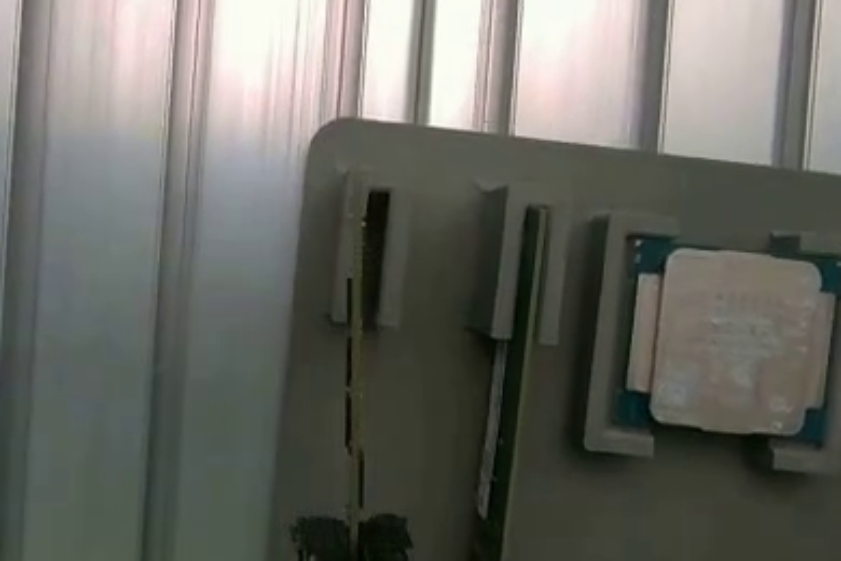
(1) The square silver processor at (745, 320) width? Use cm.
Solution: approx. 4.8 centimetres
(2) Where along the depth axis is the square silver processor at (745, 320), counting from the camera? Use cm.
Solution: approx. 20.4 centimetres
